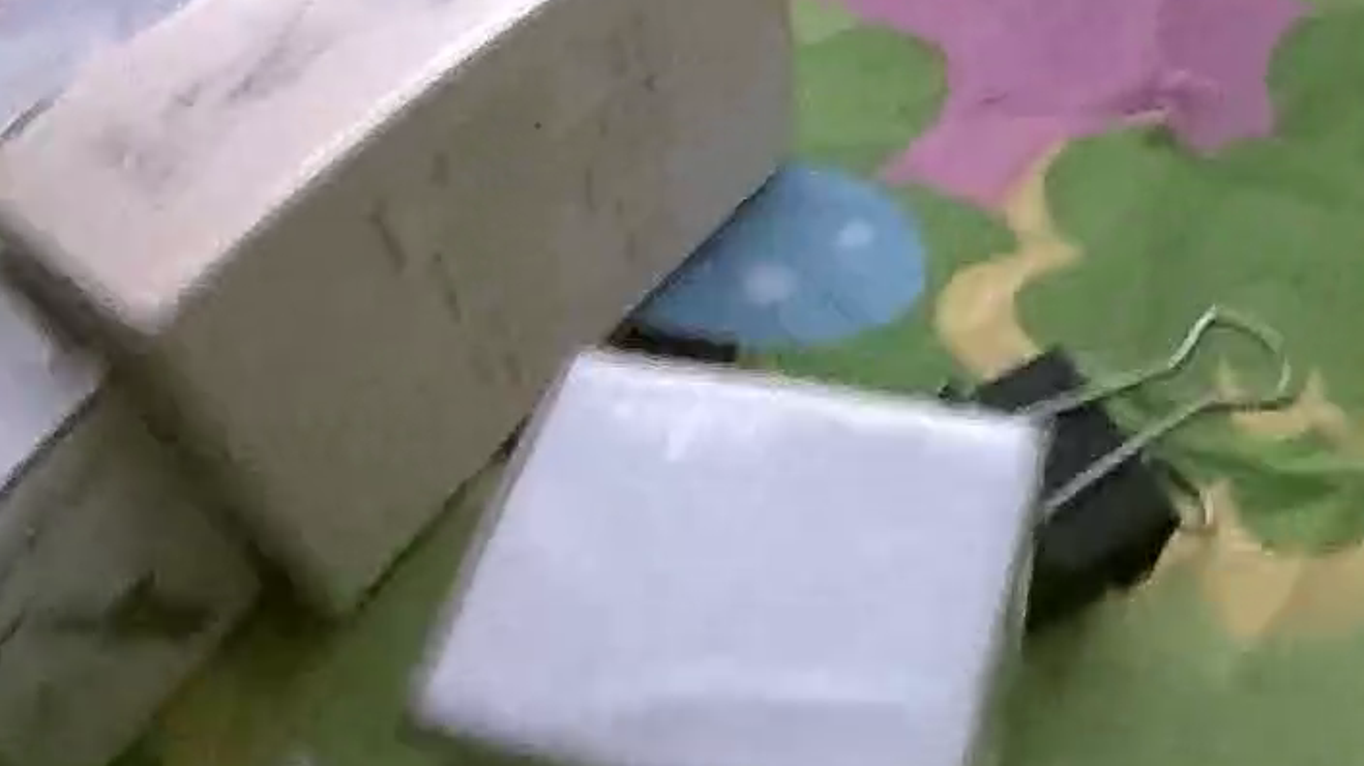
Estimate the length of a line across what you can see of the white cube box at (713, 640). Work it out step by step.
True size ≈ 3.9 cm
Edges: (456, 591), (1001, 695)
Size in the image = √((1001 - 456)² + (695 - 591)²) = 555 px
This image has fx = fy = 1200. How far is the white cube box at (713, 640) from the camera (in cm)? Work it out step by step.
Depth = focal length × true size / size in the image = 1200 × 3.9 / 555 = 8.4 cm
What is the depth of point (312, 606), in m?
0.131
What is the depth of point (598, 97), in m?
0.130
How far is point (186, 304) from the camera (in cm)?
9.4
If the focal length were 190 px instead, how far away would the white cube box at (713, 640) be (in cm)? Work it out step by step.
Depth = focal length × true size / size in the image = 190 × 3.9 / 555 = 1.3 cm
